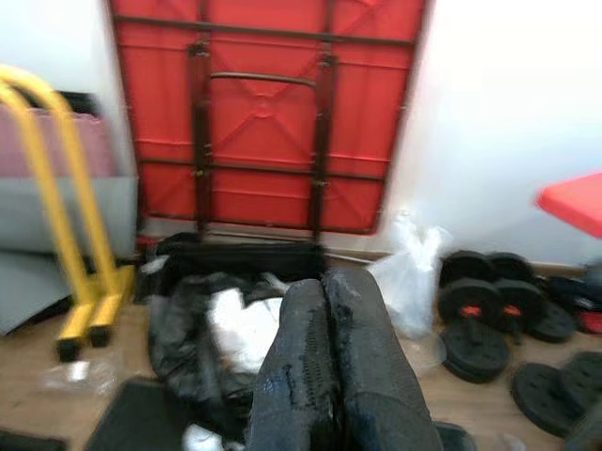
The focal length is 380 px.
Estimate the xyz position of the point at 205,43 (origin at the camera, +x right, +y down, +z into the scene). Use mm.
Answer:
(-274, -500, 1057)

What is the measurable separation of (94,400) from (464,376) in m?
1.028

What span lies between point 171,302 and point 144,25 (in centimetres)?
74.8

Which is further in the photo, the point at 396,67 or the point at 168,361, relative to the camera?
the point at 396,67

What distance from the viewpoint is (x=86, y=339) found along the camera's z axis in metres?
1.133

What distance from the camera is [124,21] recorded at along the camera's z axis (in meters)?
1.035

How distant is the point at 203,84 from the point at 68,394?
912mm

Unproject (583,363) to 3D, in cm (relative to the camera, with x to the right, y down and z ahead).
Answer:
(83.2, 41.4, 114.9)

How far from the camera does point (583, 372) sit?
111.6 centimetres

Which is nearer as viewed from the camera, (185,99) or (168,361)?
(168,361)

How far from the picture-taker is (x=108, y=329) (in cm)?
114.2

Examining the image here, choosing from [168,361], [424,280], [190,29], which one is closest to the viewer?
[168,361]

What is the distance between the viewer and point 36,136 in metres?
0.922

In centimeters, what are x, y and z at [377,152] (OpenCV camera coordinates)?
(23.2, -23.1, 122.8)

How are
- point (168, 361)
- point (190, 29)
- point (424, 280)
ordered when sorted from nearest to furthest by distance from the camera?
point (168, 361), point (190, 29), point (424, 280)

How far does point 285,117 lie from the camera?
1167 millimetres

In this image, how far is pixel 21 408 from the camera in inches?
38.15

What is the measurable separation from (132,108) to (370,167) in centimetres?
76.1

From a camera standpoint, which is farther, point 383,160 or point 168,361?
point 383,160

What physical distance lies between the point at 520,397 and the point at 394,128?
857 millimetres

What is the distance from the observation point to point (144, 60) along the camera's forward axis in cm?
109.1

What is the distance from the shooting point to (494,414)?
3.464ft

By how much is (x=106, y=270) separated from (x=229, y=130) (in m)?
0.577
